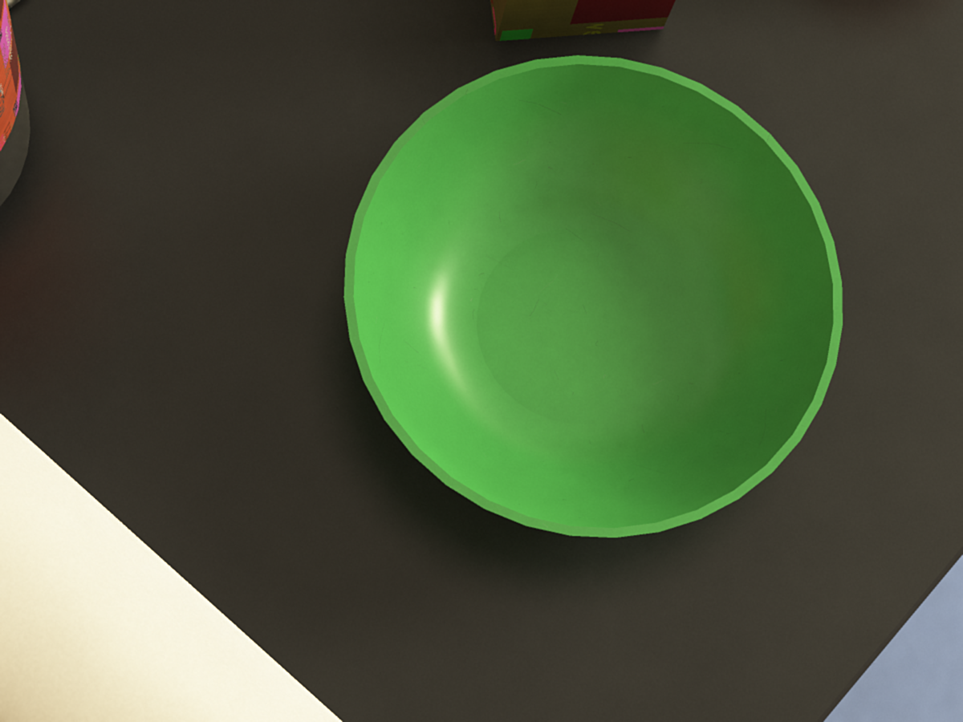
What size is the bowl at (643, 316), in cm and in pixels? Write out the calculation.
Physical span ≈ 15.9 cm
Edge pixels: (361, 201), (826, 391)
Span in the image = √((826 − 361)² + (391 − 201)²) = 502 px
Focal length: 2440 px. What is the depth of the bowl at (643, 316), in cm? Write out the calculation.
Depth = focal length × physical span ÷ span in the image = 2440 × 15.9 ÷ 502 = 77.3 cm
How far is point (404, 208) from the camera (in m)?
0.790
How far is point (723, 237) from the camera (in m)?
0.813
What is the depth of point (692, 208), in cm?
81.5
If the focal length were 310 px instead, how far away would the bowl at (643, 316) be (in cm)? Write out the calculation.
Depth = focal length × physical span ÷ span in the image = 310 × 15.9 ÷ 502 = 9.8 cm
